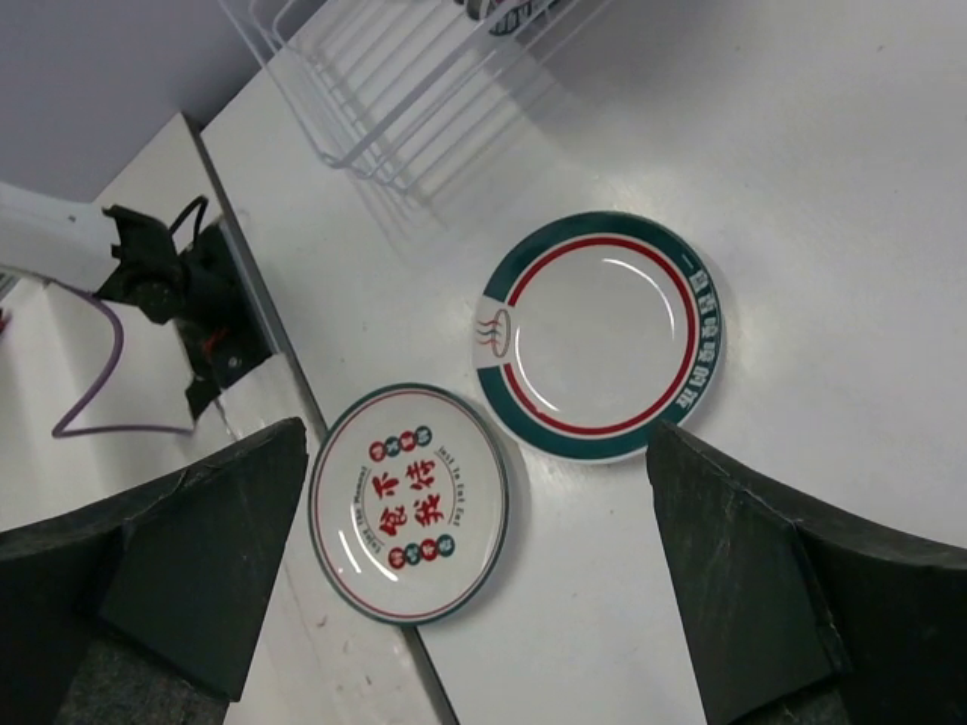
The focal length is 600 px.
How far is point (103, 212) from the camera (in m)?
0.529
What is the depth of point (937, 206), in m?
0.392
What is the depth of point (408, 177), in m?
0.593
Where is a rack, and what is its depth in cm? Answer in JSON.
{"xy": [373, 83], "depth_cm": 63.7}
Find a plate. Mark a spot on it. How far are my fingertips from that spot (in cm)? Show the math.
Where the fingertips would meet: at (474, 432), depth ≈ 14.9 cm
Plate: at (599, 320), depth ≈ 47.8 cm
Ahead = object depth - fingertip depth = 47.8 - 14.9 = 32.9 cm
Right of the fingertips ≈ 8.9 cm
Down from the fingertips ≈ -4.9 cm
Total distance = √(ahead² + right² + down²) = √(32.9² + 8.9² + (-4.9)²) = 34.4 cm
